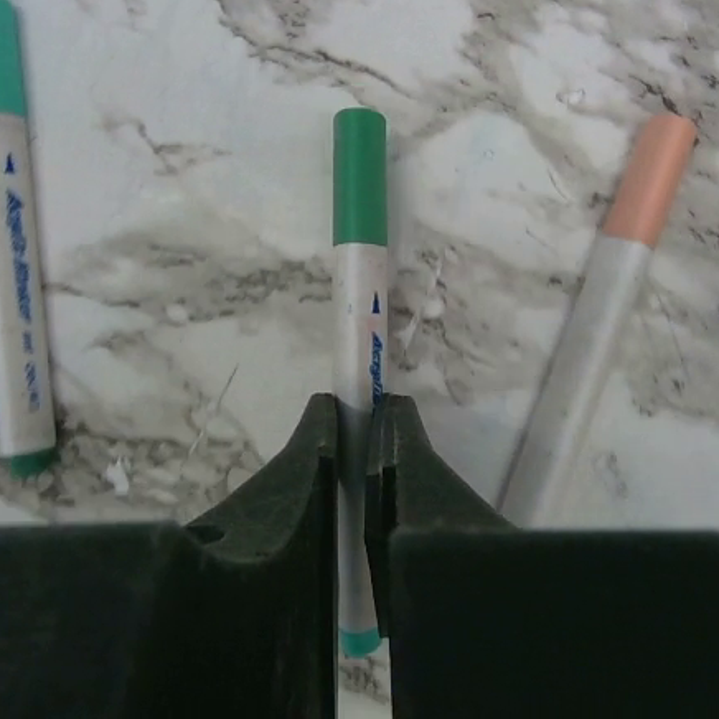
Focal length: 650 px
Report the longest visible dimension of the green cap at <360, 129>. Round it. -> 1 inch
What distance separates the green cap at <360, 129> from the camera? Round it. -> 6 inches
